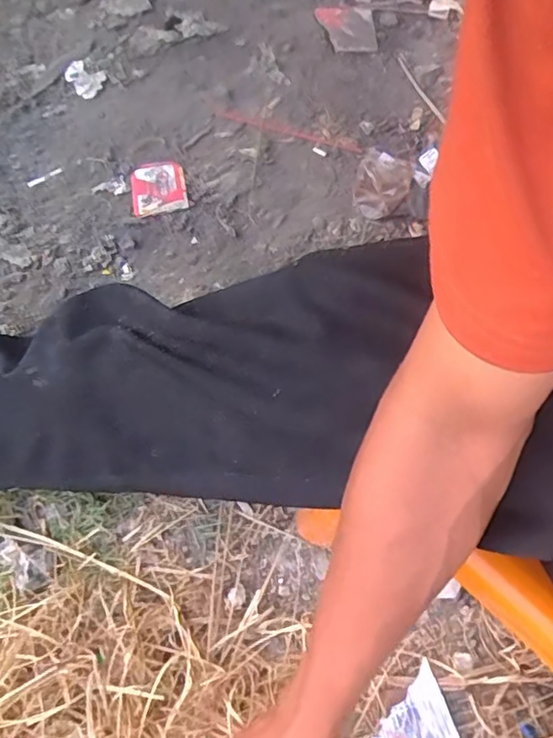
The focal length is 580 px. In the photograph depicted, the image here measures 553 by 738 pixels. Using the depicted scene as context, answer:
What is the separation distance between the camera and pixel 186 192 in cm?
83.9

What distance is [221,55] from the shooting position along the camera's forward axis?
3.306 ft

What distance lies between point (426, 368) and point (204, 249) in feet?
1.888

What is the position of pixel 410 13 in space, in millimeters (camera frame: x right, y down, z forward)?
(241, -640, 1052)

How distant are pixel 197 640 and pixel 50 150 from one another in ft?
2.469

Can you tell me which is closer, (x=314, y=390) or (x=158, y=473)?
(x=314, y=390)

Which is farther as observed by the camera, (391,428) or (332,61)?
(332,61)

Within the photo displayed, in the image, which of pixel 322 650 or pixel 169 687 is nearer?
pixel 322 650

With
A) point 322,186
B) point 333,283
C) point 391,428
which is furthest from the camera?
point 322,186

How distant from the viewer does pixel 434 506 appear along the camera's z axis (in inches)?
11.63

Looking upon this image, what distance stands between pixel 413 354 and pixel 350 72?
32.59 inches

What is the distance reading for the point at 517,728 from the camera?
0.490 meters

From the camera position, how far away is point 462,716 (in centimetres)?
49.9

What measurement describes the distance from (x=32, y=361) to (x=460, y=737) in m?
0.469

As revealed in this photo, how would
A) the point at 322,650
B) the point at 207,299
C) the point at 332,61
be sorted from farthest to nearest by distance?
the point at 332,61 > the point at 207,299 > the point at 322,650

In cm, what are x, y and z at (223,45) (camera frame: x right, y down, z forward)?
(-9.3, -56.4, 102.1)

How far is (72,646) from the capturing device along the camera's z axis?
505 millimetres

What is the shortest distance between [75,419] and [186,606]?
22.6 centimetres

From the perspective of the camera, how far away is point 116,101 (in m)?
0.978

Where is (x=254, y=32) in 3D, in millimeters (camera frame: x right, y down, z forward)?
(-39, -592, 1028)

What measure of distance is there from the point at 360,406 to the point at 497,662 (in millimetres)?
316

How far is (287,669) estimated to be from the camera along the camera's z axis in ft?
1.738

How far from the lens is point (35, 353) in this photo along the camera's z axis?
47.3cm
